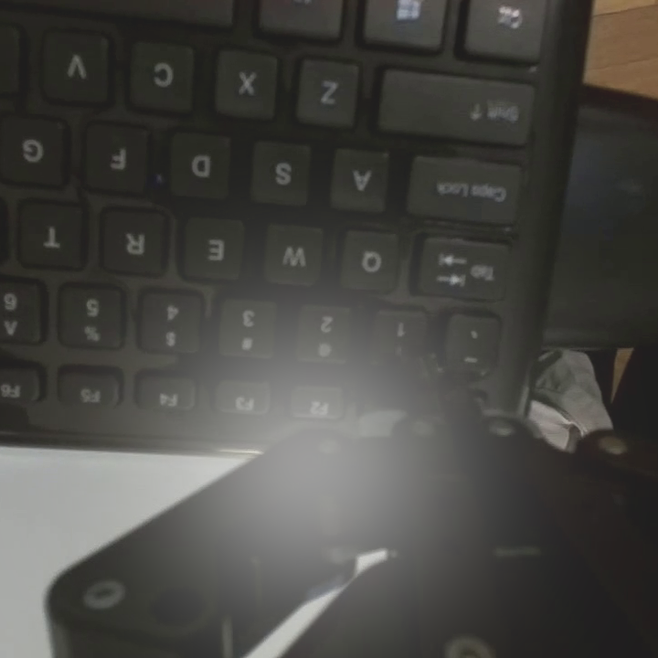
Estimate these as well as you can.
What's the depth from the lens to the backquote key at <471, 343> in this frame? 171 mm
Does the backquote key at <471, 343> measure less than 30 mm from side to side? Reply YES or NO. YES
